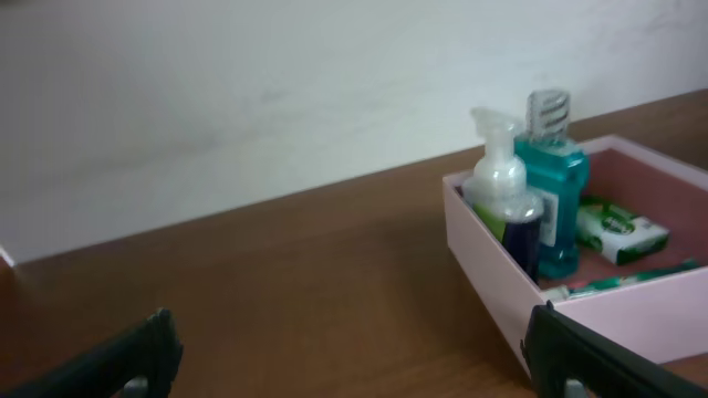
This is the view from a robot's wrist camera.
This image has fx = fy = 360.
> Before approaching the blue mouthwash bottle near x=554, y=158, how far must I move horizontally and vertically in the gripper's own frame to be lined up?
To line the gripper up with the blue mouthwash bottle near x=554, y=158 in its own frame, it should move 16.4 cm right and 2.6 cm down.
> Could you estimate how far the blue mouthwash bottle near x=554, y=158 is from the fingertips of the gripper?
About 26.6 cm from the blue mouthwash bottle near x=554, y=158.
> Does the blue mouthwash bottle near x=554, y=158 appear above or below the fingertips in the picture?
In the picture, the blue mouthwash bottle near x=554, y=158 is above the fingertips.
